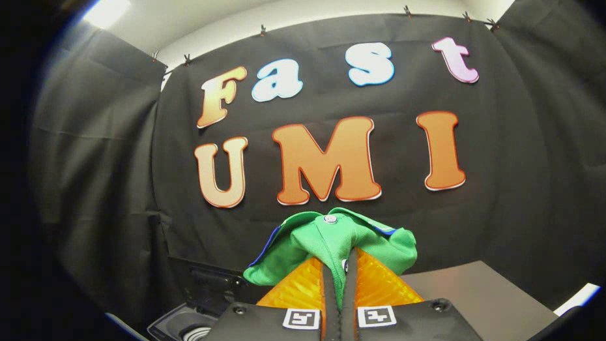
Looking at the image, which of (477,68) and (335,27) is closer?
(477,68)

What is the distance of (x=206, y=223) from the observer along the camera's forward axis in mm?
889

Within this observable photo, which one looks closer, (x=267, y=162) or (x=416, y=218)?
(x=416, y=218)

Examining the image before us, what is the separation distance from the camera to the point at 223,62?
102.7 cm

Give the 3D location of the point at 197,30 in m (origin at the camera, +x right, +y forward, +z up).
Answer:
(-1.459, 1.750, 1.920)

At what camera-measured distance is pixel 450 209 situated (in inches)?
22.60

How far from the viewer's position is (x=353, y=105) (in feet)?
2.391

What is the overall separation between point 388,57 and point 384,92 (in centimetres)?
22.6

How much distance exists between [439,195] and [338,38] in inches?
36.51

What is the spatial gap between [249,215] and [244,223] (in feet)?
0.163

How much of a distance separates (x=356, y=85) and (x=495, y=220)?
81.9 cm

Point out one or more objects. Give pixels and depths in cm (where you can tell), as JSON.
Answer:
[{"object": "washer", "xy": [190, 326]}, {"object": "green garment", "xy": [333, 241], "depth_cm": 13.3}, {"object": "grey table", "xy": [483, 300]}]

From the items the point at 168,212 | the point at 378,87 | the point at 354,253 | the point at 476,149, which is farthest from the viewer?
the point at 168,212

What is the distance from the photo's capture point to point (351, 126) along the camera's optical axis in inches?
28.16

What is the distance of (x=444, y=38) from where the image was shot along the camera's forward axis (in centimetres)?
63.4

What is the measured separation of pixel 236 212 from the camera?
830 millimetres

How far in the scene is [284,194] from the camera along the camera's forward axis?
2.492ft

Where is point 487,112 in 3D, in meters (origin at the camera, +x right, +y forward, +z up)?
(0.710, 0.549, 0.258)
